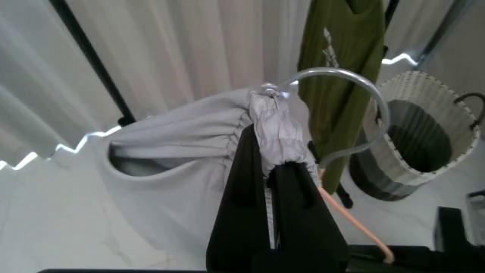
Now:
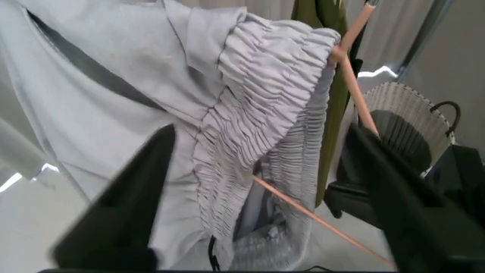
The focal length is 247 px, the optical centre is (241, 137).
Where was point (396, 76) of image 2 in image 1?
[416, 64]
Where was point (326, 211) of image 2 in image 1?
[338, 200]
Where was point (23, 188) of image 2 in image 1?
[38, 167]
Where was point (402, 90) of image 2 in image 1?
[424, 80]
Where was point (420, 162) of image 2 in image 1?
[439, 154]
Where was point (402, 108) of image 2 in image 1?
[422, 98]
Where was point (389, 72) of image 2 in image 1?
[409, 59]
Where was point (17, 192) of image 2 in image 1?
[33, 170]
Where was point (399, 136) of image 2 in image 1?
[418, 127]
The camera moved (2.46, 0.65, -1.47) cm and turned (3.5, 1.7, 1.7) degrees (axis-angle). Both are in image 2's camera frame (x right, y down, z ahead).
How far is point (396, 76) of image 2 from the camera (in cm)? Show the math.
In image 1: (416, 64)
Lens distortion: small
With the camera's turn undone = (416, 64) rotated by (-3.5, -1.7, -1.7) degrees = (401, 77)
Shift in x = 401 − 396 = 5 px, too small to triangulate
Estimated depth ≈ 183.0 cm
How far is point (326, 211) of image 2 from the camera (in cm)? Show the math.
In image 1: (338, 200)
Lens distortion: small
With the camera's turn undone = (338, 200) rotated by (-3.5, -1.7, -1.7) degrees = (333, 213)
Shift in x = 333 − 326 = 7 px, too small to triangulate
Estimated depth ≈ 119.7 cm
